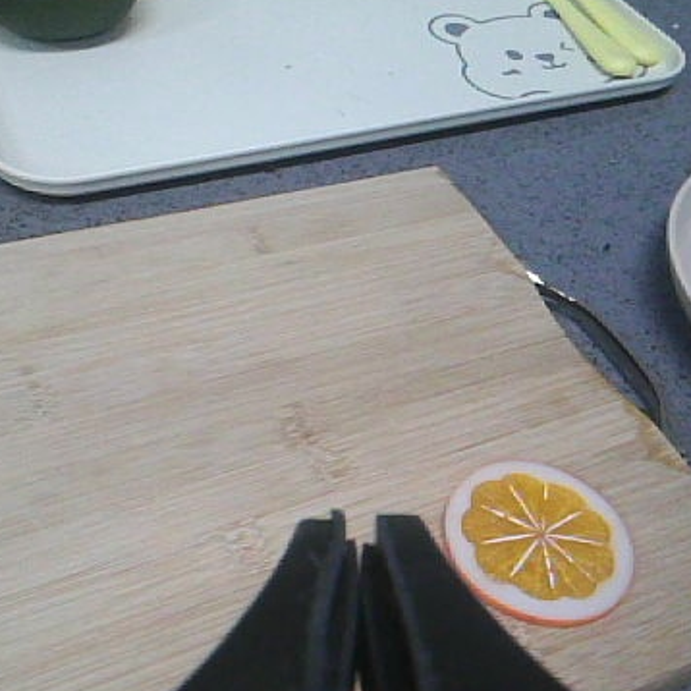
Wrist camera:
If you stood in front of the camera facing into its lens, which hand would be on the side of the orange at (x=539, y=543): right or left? left
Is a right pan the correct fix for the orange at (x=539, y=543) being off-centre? yes
